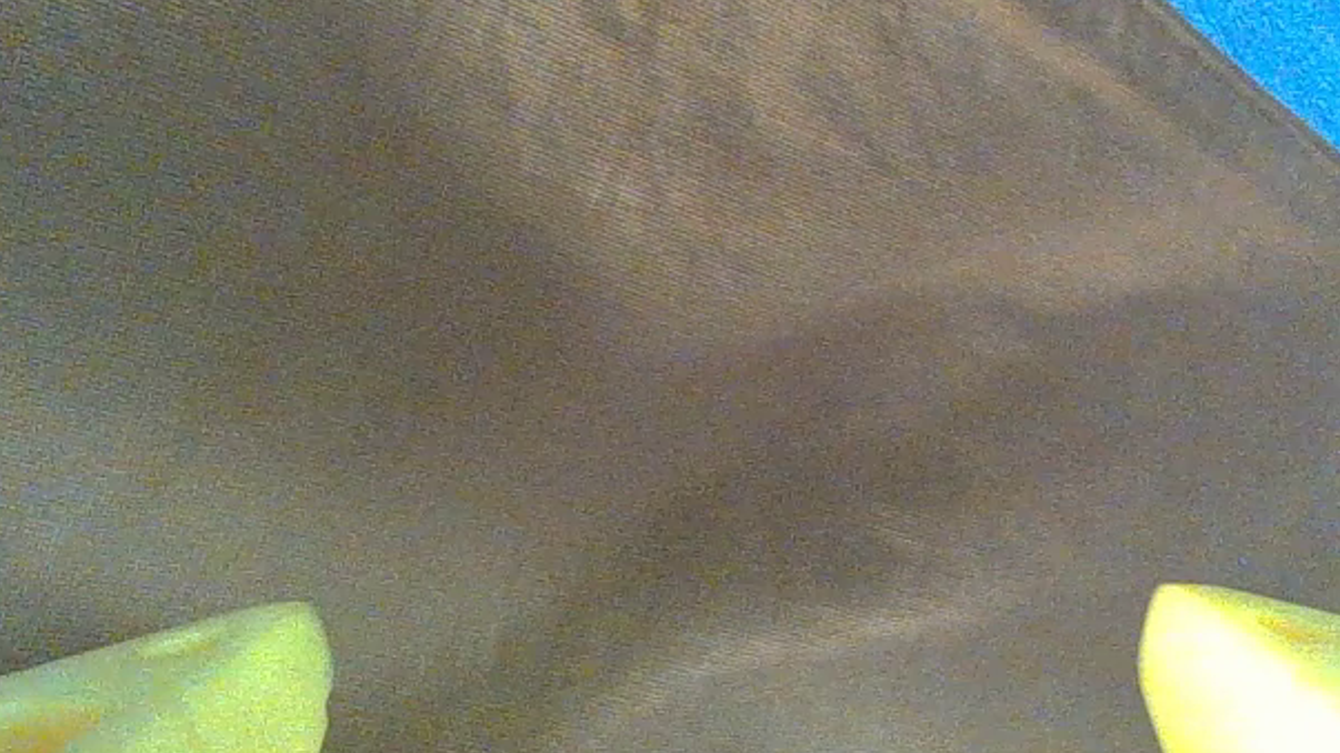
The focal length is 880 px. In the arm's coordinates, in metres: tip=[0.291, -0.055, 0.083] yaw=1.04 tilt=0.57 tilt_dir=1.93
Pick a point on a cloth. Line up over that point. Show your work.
Cloth: at (643, 245)
Spot straight below the gripper: (601, 520)
Error right in the image ≈ 0.008 m
Error up in the image ≈ 0.046 m
Image right, in the arm's axes = (cos(yaw), sin(yaw)) = (cos(1.04), sin(1.04)) = (0.506, 0.862)
Image up, in the arm's axes = (-sin(yaw), cos(yaw)) = (-0.862, 0.506)
Move = error right × image right + error up × image up = 0.008 × (0.506, 0.862) + 0.046 × (-0.862, 0.506) = (-0.036, 0.030) m
Goal = tip + move = (0.291, -0.055) + (-0.036, 0.030) = (0.255, -0.025) m
Distance to move = √((-0.036)² + 0.030²) = 0.047 m
Already lined up (within 0.02 m)? 0.047 ≥ 0.02, so no
